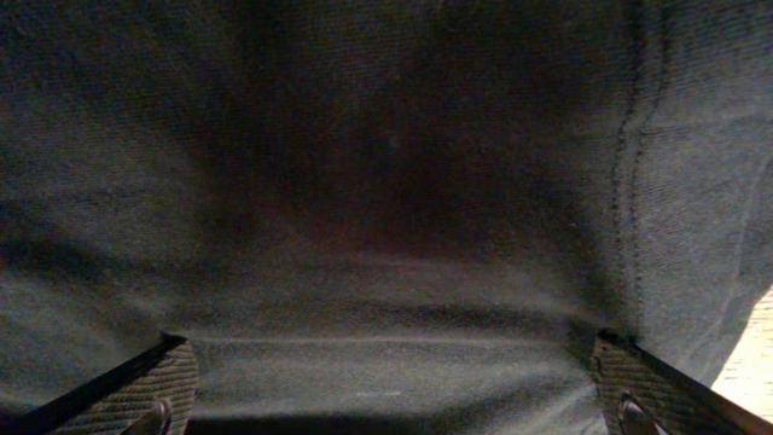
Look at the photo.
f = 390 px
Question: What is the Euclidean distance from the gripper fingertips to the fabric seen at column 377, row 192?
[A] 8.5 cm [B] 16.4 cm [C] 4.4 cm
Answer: C

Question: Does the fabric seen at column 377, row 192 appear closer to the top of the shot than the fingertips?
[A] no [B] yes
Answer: B

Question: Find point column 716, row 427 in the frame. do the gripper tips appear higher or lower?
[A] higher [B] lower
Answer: A

